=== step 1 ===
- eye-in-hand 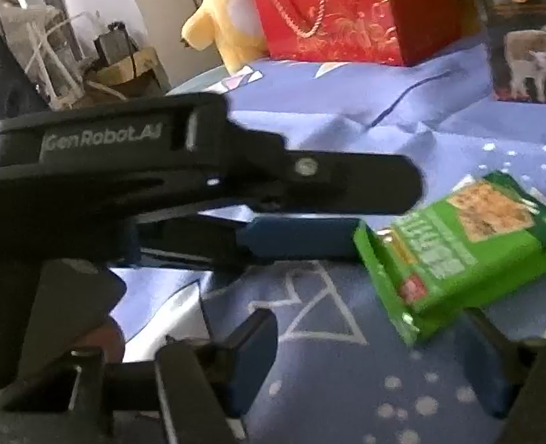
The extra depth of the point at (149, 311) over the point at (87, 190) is 138 mm.
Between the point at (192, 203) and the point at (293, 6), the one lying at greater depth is the point at (293, 6).
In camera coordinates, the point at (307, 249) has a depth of 223 mm.
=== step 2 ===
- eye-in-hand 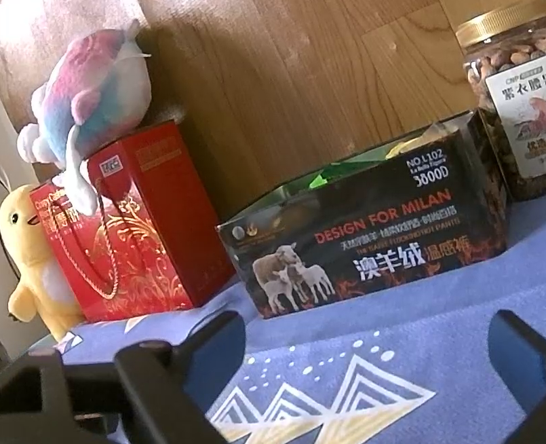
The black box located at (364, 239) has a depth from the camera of 339 mm.
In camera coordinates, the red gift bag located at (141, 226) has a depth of 530 mm.
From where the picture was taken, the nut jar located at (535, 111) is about 342 mm away.
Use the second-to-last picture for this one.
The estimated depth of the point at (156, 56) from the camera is 794 mm.
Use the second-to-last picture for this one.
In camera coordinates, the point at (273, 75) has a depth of 523 mm.
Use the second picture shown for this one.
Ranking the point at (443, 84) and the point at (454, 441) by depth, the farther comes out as the point at (443, 84).
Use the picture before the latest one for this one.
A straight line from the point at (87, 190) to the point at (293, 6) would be 463 mm long.
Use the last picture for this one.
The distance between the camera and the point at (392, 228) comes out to 327 mm.
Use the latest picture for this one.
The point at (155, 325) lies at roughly 509 mm from the camera.
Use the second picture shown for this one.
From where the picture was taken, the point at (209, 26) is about 548 mm away.
